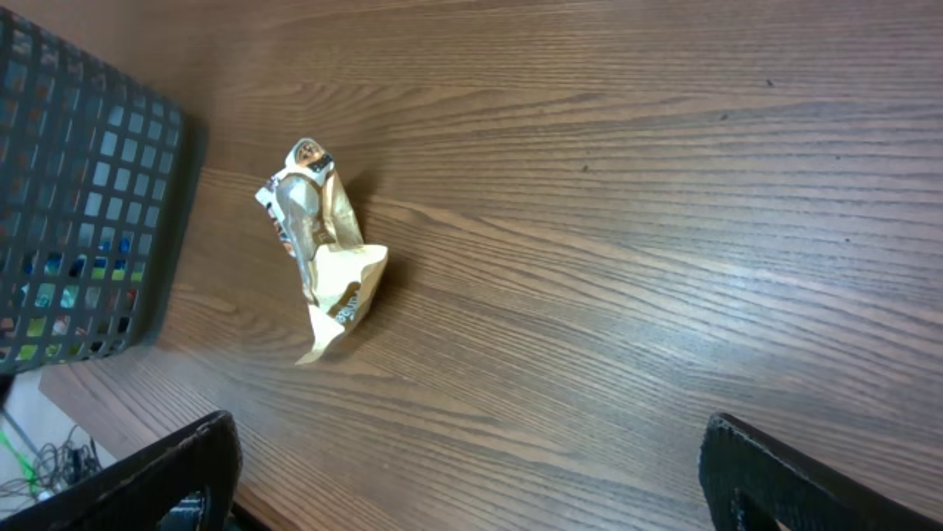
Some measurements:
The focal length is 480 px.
<question>Give the depth of the brown packet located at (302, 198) relative to the camera.</question>
<answer>16.1 in</answer>
<question>Should you shift left or right to be lined up with the brown packet?</question>
<answer>left</answer>
